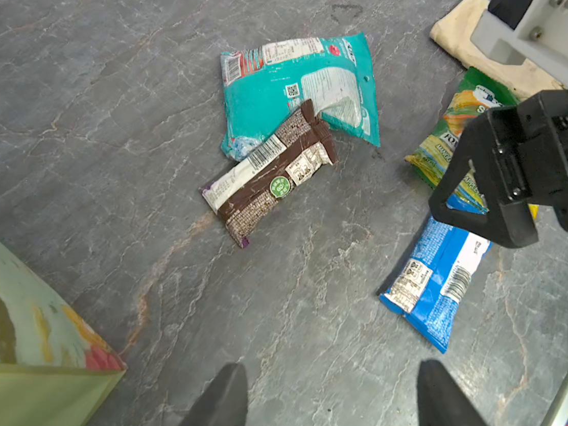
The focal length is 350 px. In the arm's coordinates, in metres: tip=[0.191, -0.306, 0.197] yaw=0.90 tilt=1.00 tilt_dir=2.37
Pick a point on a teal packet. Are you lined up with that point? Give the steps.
Teal packet: pixel (290, 71)
Where the gripper would land if lowered vertically: (282, 397)
Offset right in the picture ≈ -0.010 m (measured parallel to the ground, though from here the point appears right of the landing spot)
Offset up in the picture ≈ 0.250 m
Picture right, in the arm's axes = (cos(yaw), sin(yaw)) = (cos(0.90), sin(0.90)) = (0.622, 0.783)
Picture up, in the arm's axes = (-sin(yaw), cos(yaw)) = (-0.783, 0.622)
Move = offset right · picture right + offset up · picture up = -0.010 · (0.622, 0.783) + 0.250 · (-0.783, 0.622) = (-0.202, 0.148) m
Goal = tip + move = (0.191, -0.306) + (-0.202, 0.148) = (-0.011, -0.158) m
Length of the move = √((-0.202)² + 0.148²) = 0.250 m
Lined up (within 0.02 m)? 0.250 ≥ 0.02, so no
